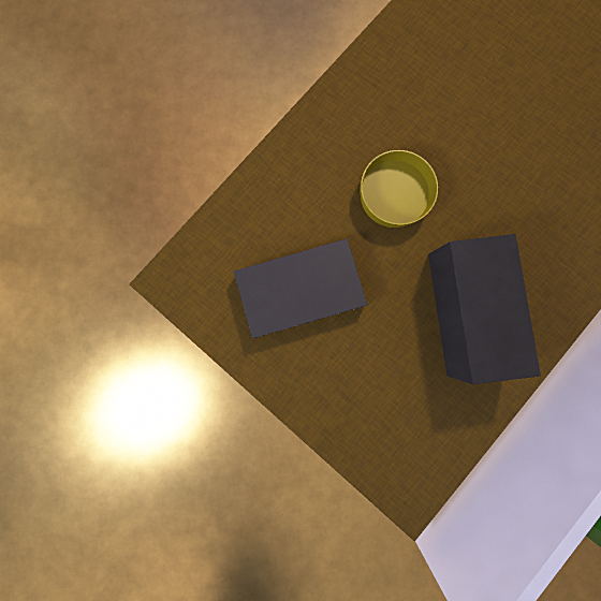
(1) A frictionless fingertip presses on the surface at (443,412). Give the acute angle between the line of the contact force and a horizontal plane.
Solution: around 90°
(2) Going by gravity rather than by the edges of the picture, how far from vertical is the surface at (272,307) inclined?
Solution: around 90°
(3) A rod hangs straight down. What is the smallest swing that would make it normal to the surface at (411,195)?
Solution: around 0°
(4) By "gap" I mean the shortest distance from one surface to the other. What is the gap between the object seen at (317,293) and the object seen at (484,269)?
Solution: around 0.14 m
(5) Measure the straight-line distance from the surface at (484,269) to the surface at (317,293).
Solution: around 0.29 m
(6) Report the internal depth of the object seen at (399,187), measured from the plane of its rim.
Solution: around 0.03 m
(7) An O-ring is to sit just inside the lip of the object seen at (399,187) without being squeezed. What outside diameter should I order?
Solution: around 0.14 m
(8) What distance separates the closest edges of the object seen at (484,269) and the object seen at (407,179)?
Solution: around 0.07 m
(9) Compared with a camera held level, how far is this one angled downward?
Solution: around 85°
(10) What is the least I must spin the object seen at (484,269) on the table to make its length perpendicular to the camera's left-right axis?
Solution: around 7°
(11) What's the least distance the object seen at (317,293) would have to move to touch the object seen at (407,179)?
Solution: around 0.07 m
